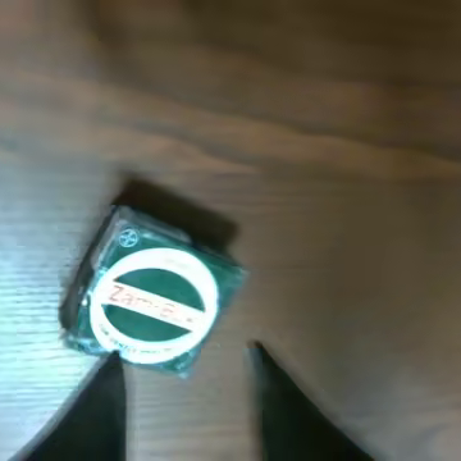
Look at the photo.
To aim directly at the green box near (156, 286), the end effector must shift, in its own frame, down.
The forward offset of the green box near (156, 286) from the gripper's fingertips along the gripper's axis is 3 in.
